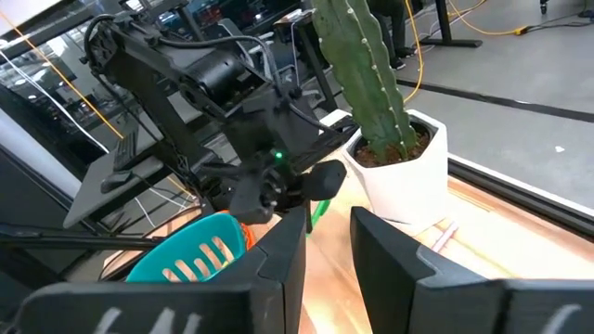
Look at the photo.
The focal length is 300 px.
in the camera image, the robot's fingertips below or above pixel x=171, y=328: above
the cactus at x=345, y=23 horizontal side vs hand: right
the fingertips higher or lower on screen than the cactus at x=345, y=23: lower
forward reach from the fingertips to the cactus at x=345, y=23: 9.5 inches
